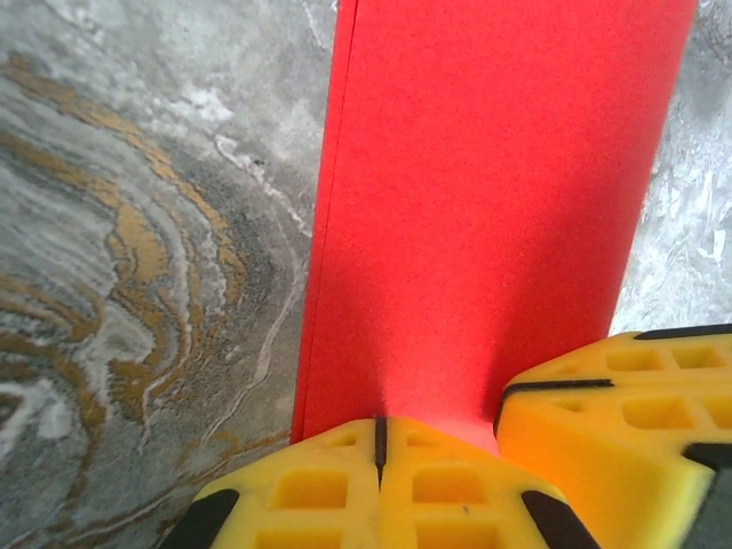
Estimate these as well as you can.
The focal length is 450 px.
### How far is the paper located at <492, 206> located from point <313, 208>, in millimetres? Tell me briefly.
A string stretched from the paper located at <492, 206> to point <313, 208> would measure 41 mm.

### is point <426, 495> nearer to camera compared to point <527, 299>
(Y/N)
Y

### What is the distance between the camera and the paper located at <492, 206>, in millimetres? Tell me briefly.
The estimated depth of the paper located at <492, 206> from the camera is 94 mm.

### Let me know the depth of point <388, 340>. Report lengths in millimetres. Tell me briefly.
The camera is separated from point <388, 340> by 87 mm.

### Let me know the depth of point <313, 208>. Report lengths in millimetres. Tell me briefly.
From where the picture was taken, point <313, 208> is about 72 mm away.

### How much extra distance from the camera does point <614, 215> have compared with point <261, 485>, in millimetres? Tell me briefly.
Relative to point <261, 485>, point <614, 215> is further back by 56 mm.

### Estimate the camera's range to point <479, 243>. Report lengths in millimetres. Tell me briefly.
Looking through the camera, point <479, 243> is about 94 mm away.

